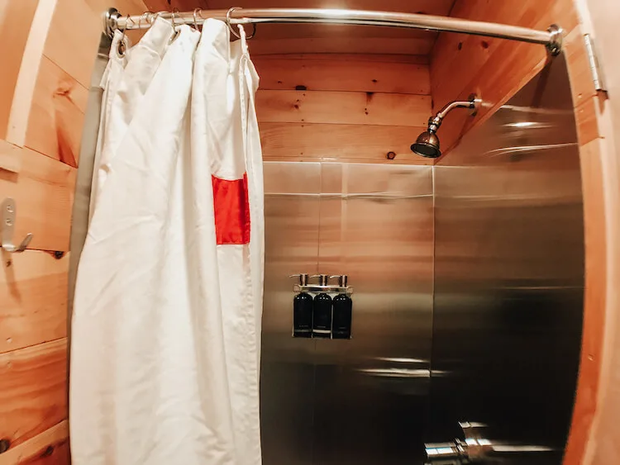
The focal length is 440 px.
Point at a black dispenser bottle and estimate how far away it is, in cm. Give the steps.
Pixel: (302, 310)
Opposite edges: (302, 273), (302, 337)
Size in the image = 337 − 273 = 64 px
Real size ≈ 19.2 cm
Distance = focal length × real size ÷ size in the image = 440 × 19.2 ÷ 64 = 132.0 cm
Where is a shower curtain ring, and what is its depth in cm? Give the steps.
Pixel: (122, 37)
Opposite edges: (120, 55), (130, 16)
Size in the image = √((130 − 120)² + (55 − 16)²) = 40 px
Real size ≈ 7.8 cm
Distance = focal length × real size ÷ size in the image = 440 × 7.8 ÷ 40 = 85.8 cm
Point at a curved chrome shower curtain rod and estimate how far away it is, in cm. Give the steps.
Pixel: (346, 18)
Opposite edges: (108, 11), (561, 31)
Size in the image = √((561 − 108)² + (31 − 11)²) = 453 px
Real size ≈ 84.1 cm
Distance = focal length × real size ÷ size in the image = 440 × 84.1 ÷ 453 = 81.7 cm
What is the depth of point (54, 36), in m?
0.727
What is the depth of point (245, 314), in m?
0.796
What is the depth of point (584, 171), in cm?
70.6
